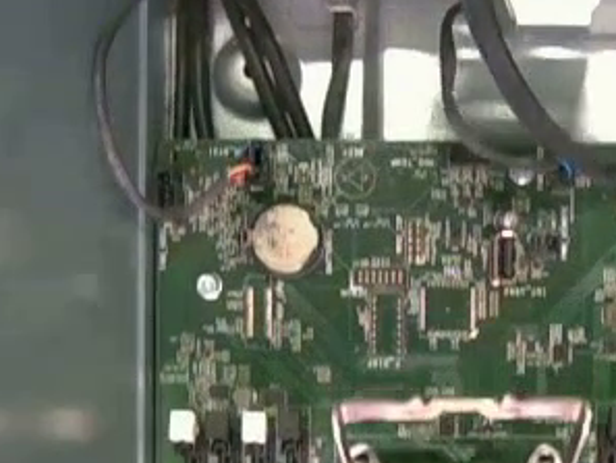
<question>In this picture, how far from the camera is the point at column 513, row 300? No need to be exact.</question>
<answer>about 0.24 m</answer>
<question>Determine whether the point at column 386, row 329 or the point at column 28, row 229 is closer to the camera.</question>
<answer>the point at column 28, row 229</answer>
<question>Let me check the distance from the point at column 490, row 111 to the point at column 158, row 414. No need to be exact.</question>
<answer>about 0.14 m</answer>
